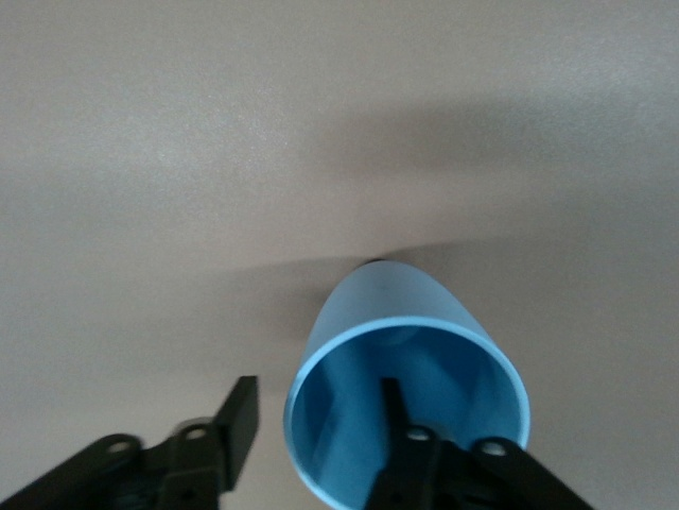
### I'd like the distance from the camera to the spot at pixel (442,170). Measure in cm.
19.9 centimetres

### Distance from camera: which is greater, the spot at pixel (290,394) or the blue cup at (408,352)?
The blue cup at (408,352)

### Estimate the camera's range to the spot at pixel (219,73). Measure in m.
0.189 metres

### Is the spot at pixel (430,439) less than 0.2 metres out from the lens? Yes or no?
Yes

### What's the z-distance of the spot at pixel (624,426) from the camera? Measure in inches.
9.3 inches

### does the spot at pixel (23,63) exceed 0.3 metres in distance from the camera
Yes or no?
No

